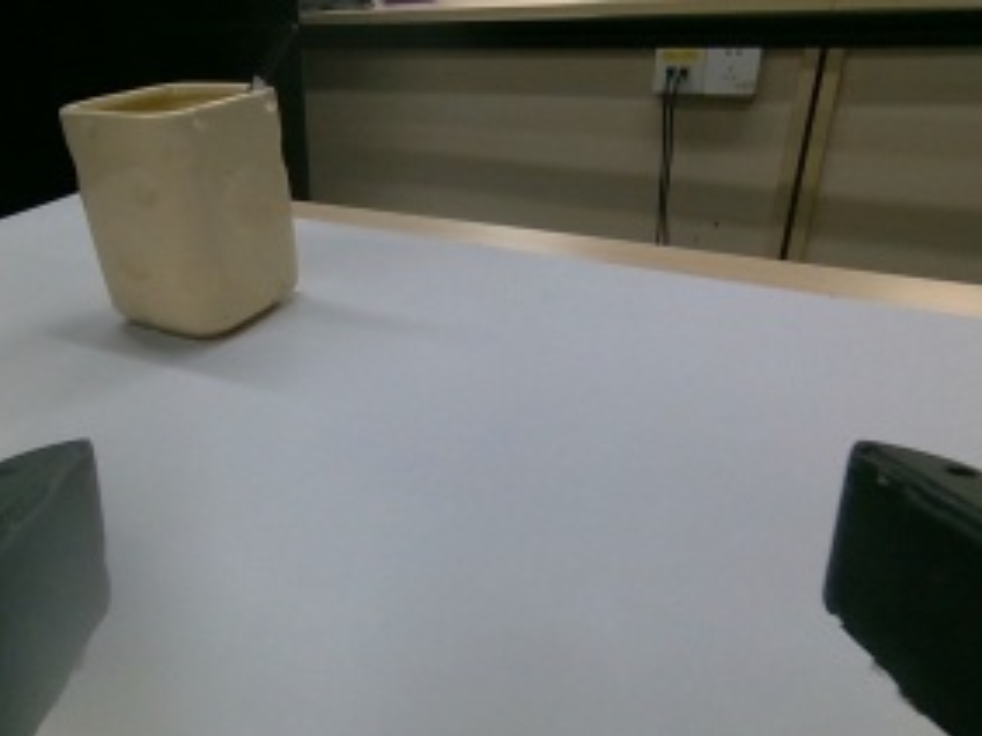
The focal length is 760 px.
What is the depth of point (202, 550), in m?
0.243
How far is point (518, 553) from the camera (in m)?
0.231
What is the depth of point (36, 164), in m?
0.866
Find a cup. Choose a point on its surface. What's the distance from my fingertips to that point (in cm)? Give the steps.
Where the fingertips would meet: at (457, 460), depth ≈ 11.2 cm
Cup: at (171, 144), depth ≈ 32.3 cm
Forward = object depth − fingertip depth = 32.3 − 11.2 = 21.1 cm
Right of the fingertips ≈ -10.6 cm
Down from the fingertips ≈ -12.3 cm
Distance = √(forward² + right² + down²) = √(21.1² + (-10.6)² + (-12.3)²) = 26.6 cm
